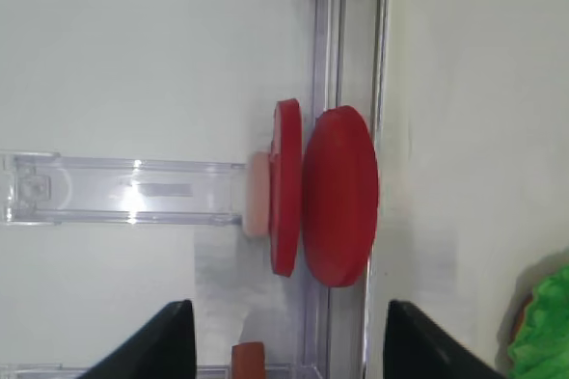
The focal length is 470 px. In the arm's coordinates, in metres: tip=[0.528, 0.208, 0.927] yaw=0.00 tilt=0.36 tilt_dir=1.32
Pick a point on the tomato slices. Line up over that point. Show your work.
Tomato slices: at (325, 206)
Going straight down, the gripper lands at: (268, 265)
Offset right in the picture ≈ 0.023 m
Offset up in the picture ≈ 0.027 m
Picture right, in the arm's axes = (cos(yaw), sin(yaw)) = (cos(0.00), sin(0.00)) = (1.000, 0.000)
Picture up, in the arm's axes = (-sin(yaw), cos(yaw)) = (0.000, 1.000)
Move = offset right × picture right + offset up × picture up = 0.023 × (1.000, 0.000) + 0.027 × (0.000, 1.000) = (0.023, 0.027) m
Target = tip + move = (0.528, 0.208) + (0.023, 0.027) = (0.551, 0.235) m
Distance to move = √(0.023² + 0.027²) = 0.035 m
Lined up before the move (within 0.02 m)? 0.035 ≥ 0.02, so no
